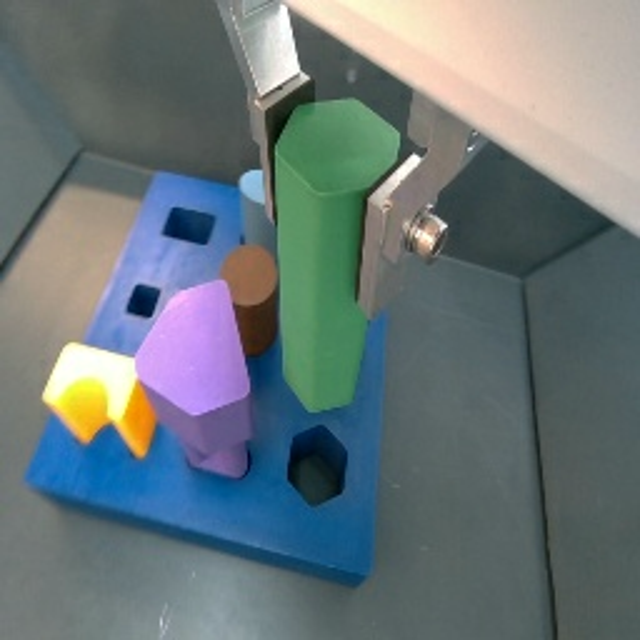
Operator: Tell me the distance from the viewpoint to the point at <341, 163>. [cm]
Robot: 12.0 cm.
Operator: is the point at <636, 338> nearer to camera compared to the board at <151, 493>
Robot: No.
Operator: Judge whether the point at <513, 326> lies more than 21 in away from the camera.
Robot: No.
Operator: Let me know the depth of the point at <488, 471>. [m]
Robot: 0.327 m.
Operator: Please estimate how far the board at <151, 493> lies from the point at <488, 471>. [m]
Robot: 0.265 m.
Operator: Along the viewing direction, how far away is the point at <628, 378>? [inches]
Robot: 12.0 in.
